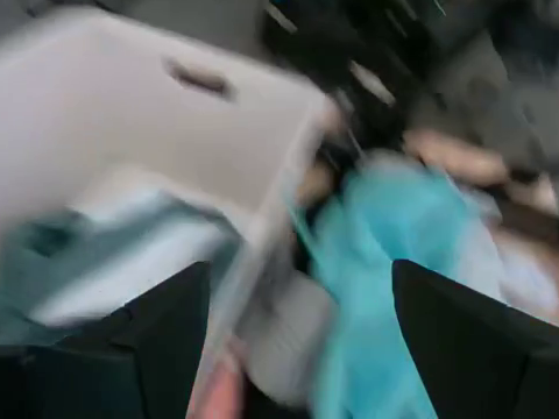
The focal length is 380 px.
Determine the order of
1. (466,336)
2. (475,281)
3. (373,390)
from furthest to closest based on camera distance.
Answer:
(475,281) > (373,390) > (466,336)

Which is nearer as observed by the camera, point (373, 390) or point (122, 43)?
point (373, 390)

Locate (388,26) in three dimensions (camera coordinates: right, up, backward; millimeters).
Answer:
(124, 210, -434)

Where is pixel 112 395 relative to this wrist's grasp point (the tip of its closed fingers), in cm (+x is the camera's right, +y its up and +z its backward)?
(-3.1, -0.6, 5.8)

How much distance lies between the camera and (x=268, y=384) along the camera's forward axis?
273mm

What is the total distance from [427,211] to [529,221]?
0.35 m

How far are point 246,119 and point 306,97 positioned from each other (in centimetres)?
7.9

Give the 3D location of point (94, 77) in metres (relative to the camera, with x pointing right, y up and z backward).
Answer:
(-0.219, 0.157, -0.442)

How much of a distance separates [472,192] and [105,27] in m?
0.59

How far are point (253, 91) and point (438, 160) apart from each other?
0.41m

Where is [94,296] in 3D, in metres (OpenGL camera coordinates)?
(-0.136, -0.064, -0.273)

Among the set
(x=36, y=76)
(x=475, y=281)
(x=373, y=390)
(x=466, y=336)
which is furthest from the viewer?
(x=475, y=281)

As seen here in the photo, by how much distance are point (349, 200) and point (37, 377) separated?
38.2 cm

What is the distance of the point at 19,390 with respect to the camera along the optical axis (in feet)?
0.12

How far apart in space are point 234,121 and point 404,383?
1.042ft

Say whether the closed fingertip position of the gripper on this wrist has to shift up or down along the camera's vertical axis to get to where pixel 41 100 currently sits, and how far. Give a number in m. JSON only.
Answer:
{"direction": "up", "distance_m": 0.136}

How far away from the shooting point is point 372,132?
1.900 ft

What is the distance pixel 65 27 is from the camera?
0.39 metres

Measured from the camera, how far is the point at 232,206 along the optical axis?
524 mm

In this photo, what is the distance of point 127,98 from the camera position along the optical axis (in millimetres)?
460

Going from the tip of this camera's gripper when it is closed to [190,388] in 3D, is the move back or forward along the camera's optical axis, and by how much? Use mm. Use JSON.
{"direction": "back", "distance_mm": 22}

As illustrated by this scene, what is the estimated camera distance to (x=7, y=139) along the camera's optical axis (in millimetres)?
367

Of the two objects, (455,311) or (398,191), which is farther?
(398,191)

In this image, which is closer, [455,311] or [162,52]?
[455,311]

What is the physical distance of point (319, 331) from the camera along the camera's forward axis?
0.29 metres

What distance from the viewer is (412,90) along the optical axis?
0.51 meters

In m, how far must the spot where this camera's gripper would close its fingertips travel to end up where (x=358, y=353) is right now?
0.21
